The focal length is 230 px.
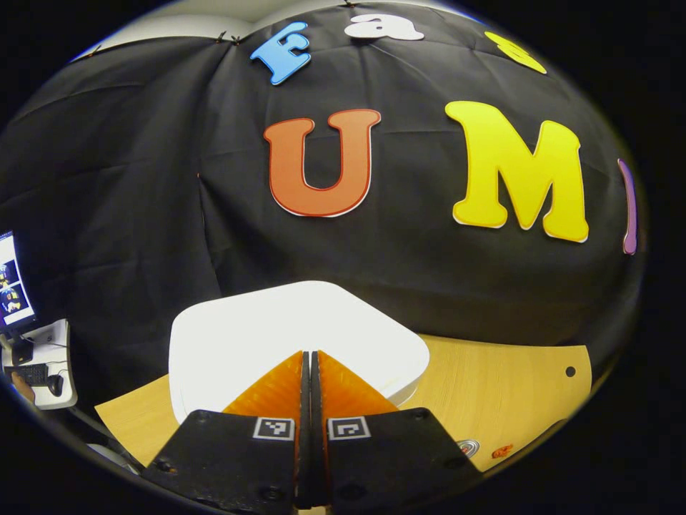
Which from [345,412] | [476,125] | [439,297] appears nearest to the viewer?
[345,412]

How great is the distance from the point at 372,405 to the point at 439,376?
43.2 centimetres

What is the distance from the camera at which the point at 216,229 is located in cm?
63.2

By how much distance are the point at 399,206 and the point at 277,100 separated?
0.457 meters

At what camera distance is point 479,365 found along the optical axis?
0.404m

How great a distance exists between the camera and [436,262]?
0.443 metres

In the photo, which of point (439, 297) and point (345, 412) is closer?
point (345, 412)

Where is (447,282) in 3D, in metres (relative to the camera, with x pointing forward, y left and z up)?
(0.448, -0.223, -0.057)

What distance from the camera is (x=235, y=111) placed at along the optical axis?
49.8 centimetres

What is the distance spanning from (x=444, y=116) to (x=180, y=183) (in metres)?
0.742

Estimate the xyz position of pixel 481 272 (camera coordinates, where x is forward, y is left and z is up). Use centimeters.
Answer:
(41.3, -29.1, -3.3)

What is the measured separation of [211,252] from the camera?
2.187 ft

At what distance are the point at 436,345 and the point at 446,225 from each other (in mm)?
329

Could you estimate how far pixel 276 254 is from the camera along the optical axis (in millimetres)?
582

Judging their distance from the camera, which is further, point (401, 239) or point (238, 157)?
point (238, 157)

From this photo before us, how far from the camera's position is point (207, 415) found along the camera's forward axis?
54 mm

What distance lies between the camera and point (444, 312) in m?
0.481
